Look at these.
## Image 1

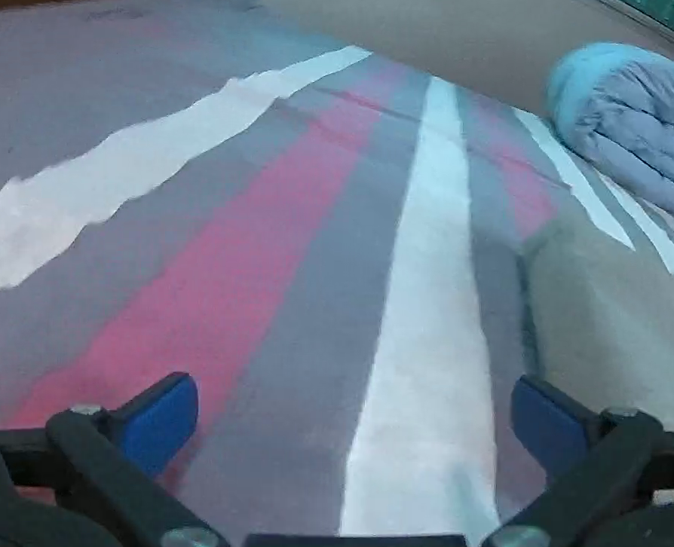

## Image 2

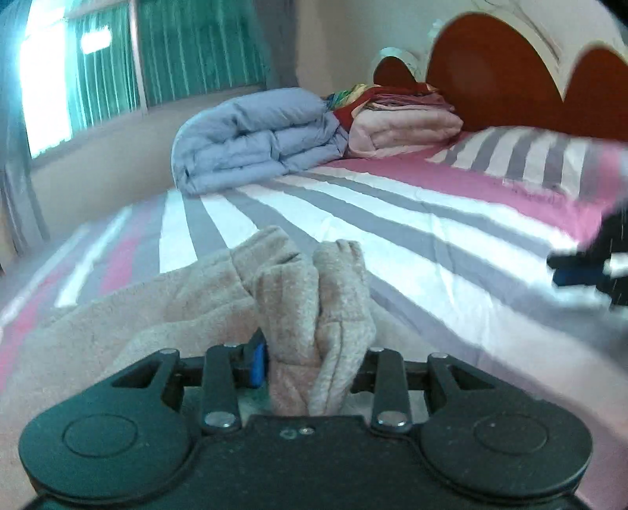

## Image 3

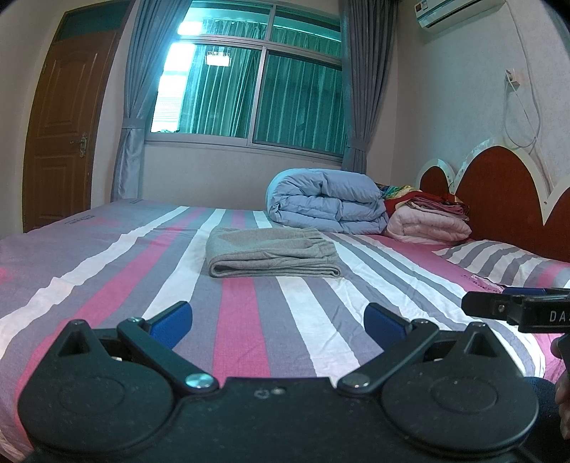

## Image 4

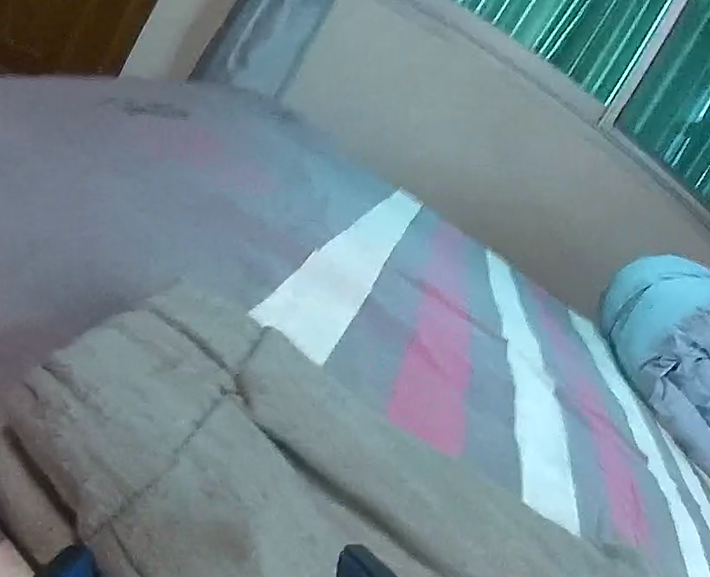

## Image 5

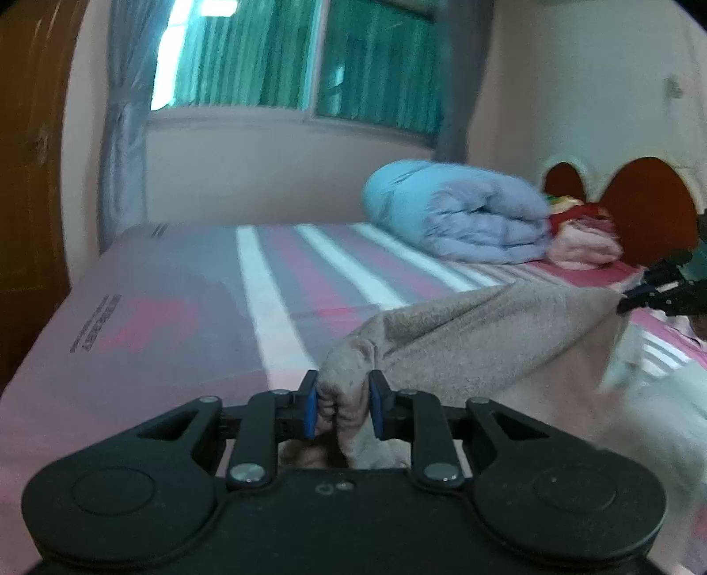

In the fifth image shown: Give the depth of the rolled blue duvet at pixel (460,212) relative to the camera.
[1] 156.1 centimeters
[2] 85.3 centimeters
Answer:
[2] 85.3 centimeters
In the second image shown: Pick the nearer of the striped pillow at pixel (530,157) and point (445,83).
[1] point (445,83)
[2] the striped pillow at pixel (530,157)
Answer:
[2] the striped pillow at pixel (530,157)
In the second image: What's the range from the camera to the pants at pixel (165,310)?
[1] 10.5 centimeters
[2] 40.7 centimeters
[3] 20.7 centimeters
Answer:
[3] 20.7 centimeters
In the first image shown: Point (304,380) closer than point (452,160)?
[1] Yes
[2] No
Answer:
[1] Yes
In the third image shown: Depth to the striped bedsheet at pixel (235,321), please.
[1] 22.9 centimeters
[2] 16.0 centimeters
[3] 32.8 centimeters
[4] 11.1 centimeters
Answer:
[3] 32.8 centimeters
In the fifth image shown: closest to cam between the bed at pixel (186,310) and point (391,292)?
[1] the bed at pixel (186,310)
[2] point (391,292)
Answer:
[1] the bed at pixel (186,310)
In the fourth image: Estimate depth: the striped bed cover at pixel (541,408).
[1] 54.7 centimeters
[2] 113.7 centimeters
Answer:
[1] 54.7 centimeters
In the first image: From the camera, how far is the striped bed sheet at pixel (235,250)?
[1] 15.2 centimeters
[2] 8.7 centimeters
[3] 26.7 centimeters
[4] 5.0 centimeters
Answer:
[3] 26.7 centimeters
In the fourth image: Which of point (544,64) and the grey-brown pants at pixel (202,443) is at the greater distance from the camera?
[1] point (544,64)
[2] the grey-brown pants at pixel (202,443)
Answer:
[1] point (544,64)
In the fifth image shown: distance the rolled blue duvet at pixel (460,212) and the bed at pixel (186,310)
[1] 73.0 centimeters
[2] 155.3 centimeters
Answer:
[1] 73.0 centimeters
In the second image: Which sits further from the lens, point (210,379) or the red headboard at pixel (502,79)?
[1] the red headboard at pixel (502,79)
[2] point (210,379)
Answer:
[1] the red headboard at pixel (502,79)
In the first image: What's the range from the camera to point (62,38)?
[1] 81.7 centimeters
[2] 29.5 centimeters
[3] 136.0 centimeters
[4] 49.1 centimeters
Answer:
[4] 49.1 centimeters
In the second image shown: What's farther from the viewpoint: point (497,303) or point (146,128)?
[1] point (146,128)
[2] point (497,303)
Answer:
[1] point (146,128)
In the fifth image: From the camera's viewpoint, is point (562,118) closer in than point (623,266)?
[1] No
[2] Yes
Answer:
[1] No
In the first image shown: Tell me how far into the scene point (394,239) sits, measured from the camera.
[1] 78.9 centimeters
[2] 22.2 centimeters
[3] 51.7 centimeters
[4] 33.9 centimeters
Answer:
[4] 33.9 centimeters
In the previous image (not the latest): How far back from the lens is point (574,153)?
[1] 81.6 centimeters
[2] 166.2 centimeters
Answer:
[2] 166.2 centimeters
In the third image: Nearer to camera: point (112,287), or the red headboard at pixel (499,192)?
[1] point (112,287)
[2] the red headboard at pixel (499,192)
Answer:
[1] point (112,287)
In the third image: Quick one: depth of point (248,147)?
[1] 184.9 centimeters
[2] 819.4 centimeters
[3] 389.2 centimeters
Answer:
[1] 184.9 centimeters
